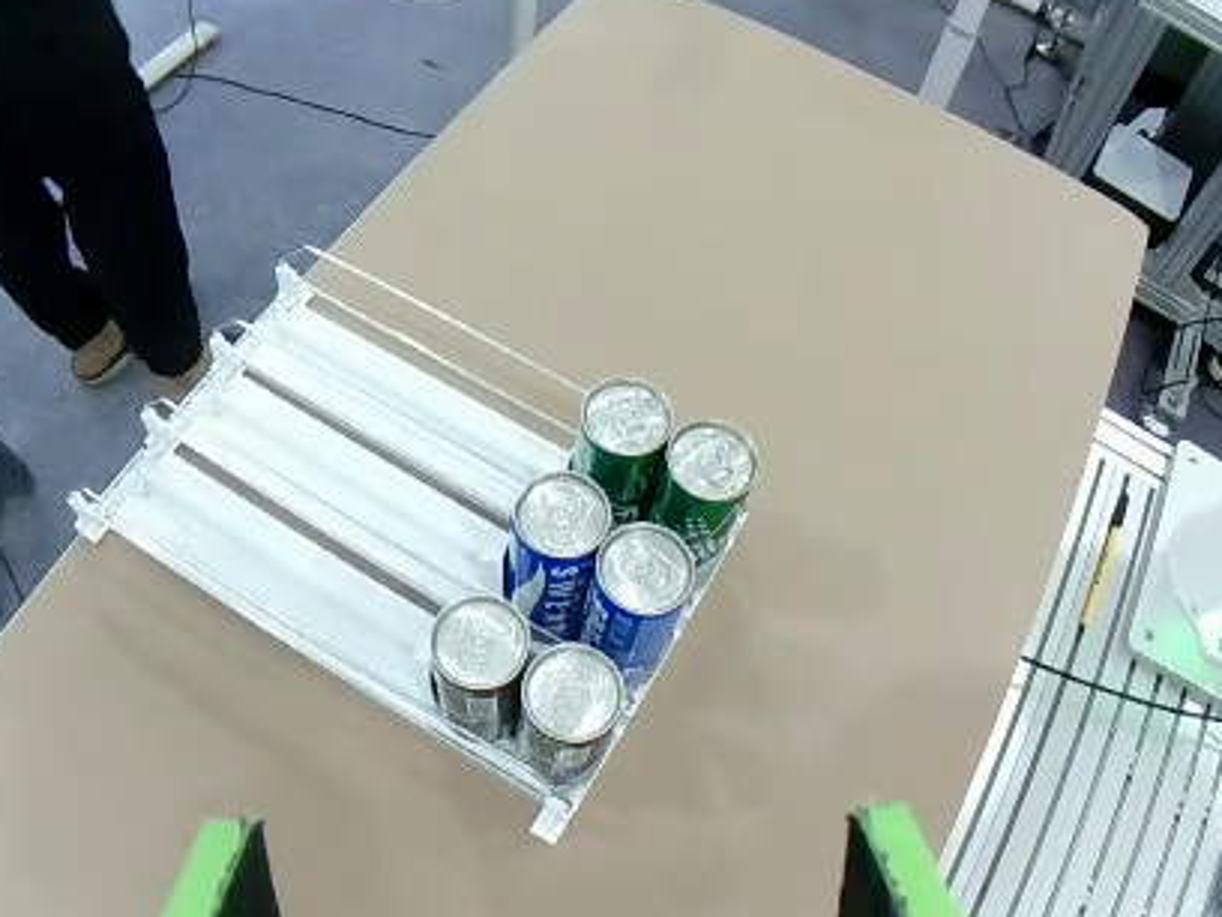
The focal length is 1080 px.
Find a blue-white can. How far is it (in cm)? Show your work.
Position in the image: (561, 519)
Edges: (509, 540), (593, 563)
Span in the image = sqrt((593 - 509)^2 + (563 - 540)^2) = 87 px
True span: about 4.5 cm
Depth = focal length * true span / span in the image = 1080 * 4.5 / 87 = 55.9 cm
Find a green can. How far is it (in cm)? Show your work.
Position in the image: (627, 415)
Edges: (578, 440), (663, 460)
Span in the image = sqrt((663 - 578)^2 + (460 - 440)^2) = 87 px
True span: about 4.8 cm
Depth = focal length * true span / span in the image = 1080 * 4.8 / 87 = 59.6 cm
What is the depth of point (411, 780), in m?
0.632
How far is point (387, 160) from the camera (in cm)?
209.5
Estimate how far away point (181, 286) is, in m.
1.532
